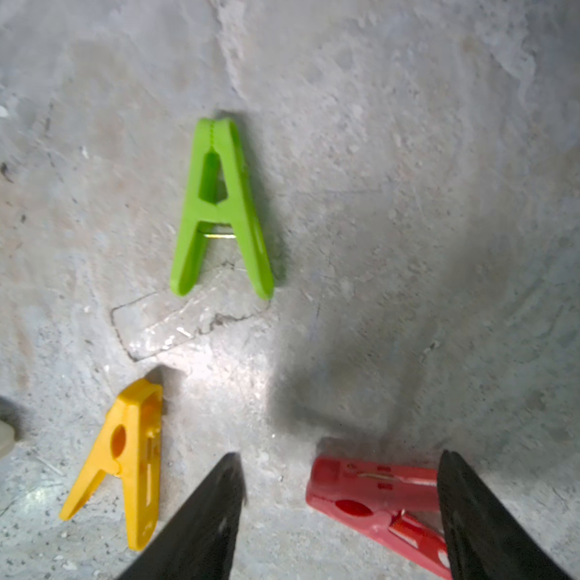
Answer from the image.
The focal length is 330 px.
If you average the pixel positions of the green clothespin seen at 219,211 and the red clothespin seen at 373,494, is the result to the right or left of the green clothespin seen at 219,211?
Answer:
right
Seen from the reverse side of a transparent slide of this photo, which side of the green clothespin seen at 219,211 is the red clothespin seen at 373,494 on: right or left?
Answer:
left
